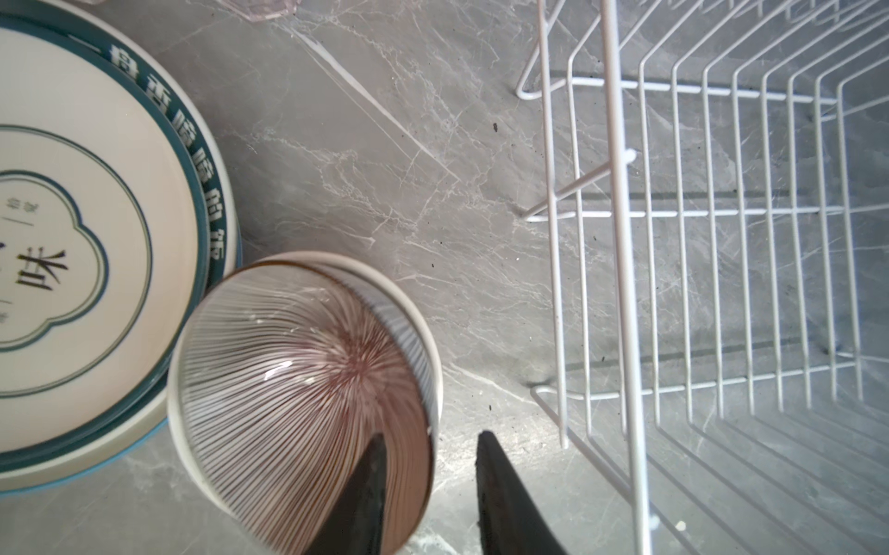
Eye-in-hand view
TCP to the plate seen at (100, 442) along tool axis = 3.1 centimetres
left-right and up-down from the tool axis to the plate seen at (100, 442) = left by 14.5 centimetres, down by 3.6 centimetres
